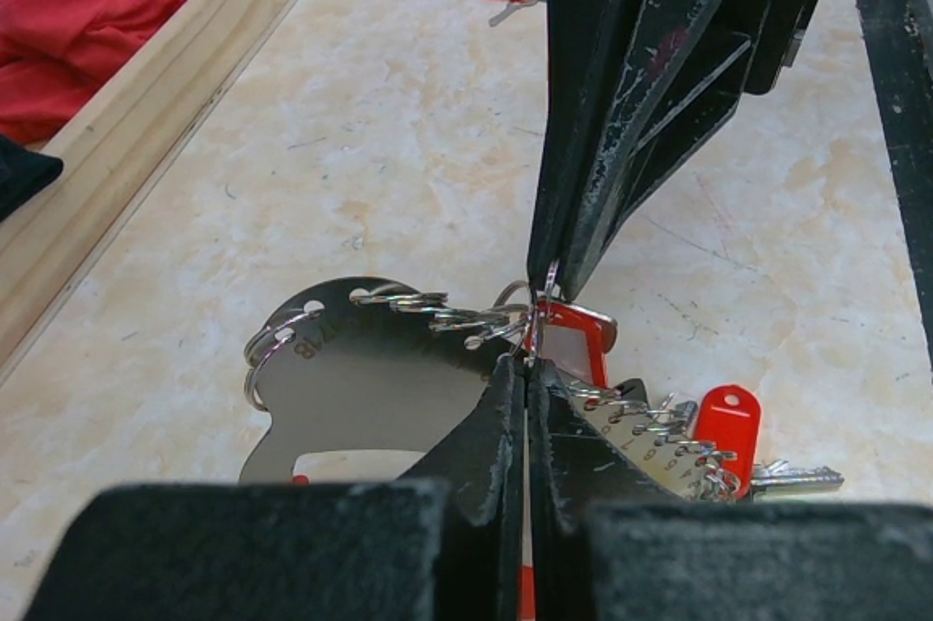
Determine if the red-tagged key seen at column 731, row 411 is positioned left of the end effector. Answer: Nope
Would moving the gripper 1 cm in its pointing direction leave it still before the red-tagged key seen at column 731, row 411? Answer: Yep
